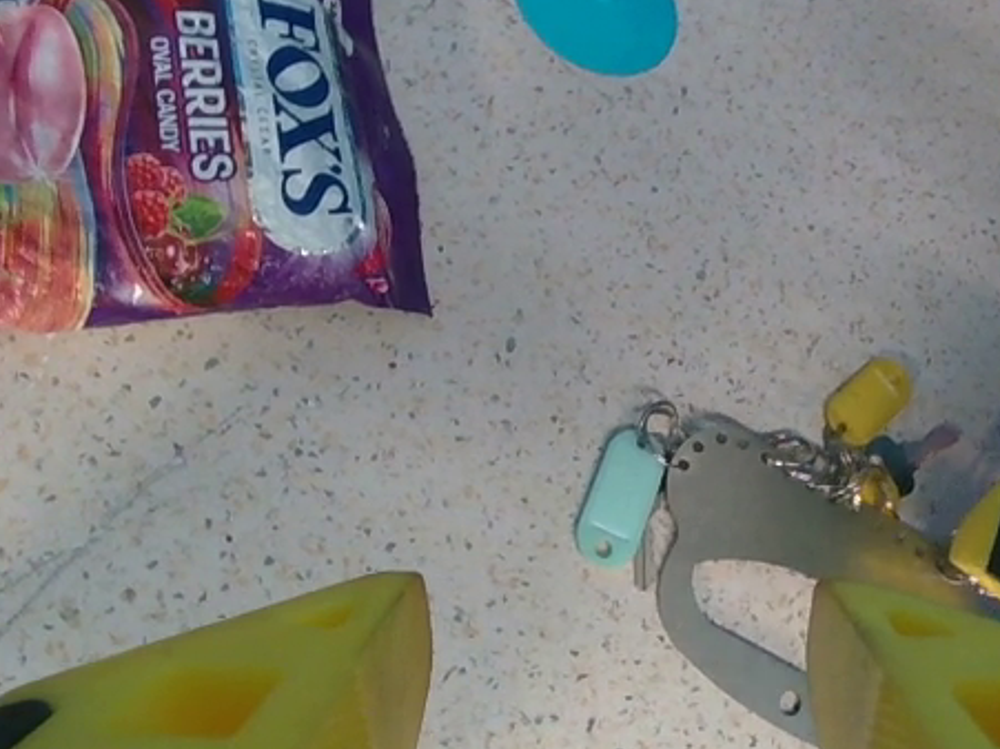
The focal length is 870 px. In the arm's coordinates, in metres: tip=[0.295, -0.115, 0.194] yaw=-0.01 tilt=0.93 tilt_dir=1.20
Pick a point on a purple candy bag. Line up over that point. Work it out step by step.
Purple candy bag: pixel (136, 142)
Going straight down, the gripper lands at: (352, 634)
Error right in the picture ≈ -0.079 m
Error up in the picture ≈ 0.129 m
Picture right, in the arm's axes = (cos(yaw), sin(yaw)) = (cos(-0.01), sin(-0.01)) = (1.000, -0.010)
Picture up, in the arm's axes = (-sin(yaw), cos(yaw)) = (0.010, 1.000)
Move = error right * picture right + error up * picture up = -0.079 * (1.000, -0.010) + 0.129 * (0.010, 1.000) = (-0.078, 0.130) m
Goal = tip + move = (0.295, -0.115) + (-0.078, 0.130) = (0.217, 0.015) m
Length of the move = sqrt((-0.078)^2 + 0.130^2) = 0.152 m
Lined up before the move (within 0.02 m)? 0.152 >= 0.02, so no
